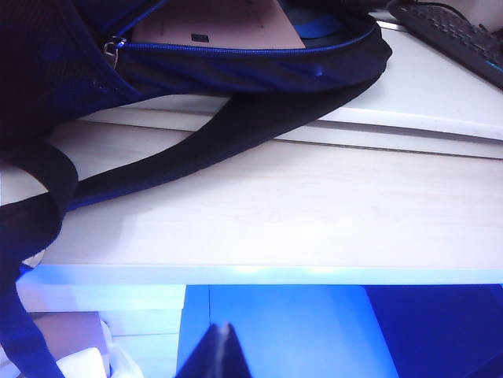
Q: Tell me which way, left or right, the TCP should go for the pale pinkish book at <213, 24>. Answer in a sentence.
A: To reach the pale pinkish book at <213, 24>, the hand has to go left.
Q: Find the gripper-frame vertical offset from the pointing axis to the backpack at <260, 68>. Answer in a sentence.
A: Measured in the wrist cam image, the backpack at <260, 68>'s vertical distance from the end effector's aim line is 2.7 cm up.
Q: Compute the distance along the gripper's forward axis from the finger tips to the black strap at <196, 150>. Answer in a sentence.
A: The black strap at <196, 150> lies ahead of the gripper tips, along the gripper axis, by 22.0 cm.
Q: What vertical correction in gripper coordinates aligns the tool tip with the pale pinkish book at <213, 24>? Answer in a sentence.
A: For the arm to point straight at the pale pinkish book at <213, 24>, its up/down shift in the tool frame is 5.2 cm up.
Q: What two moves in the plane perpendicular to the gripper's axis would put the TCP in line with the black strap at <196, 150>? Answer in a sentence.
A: To line the gripper up with the black strap at <196, 150> in its own frame, it should move 4.6 cm left and 3.9 cm down.
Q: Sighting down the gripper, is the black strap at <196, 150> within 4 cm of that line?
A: Nope
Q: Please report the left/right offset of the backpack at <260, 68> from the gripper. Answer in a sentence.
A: Lining my fingers up with the backpack at <260, 68> takes a sideways move of 0.9 cm right.
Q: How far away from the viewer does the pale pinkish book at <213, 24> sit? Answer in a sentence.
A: The pale pinkish book at <213, 24> sits 34.8 cm from the camera.
